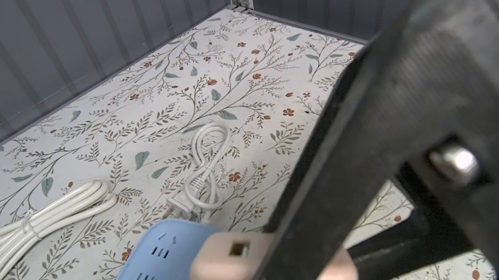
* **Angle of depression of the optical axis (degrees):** 42
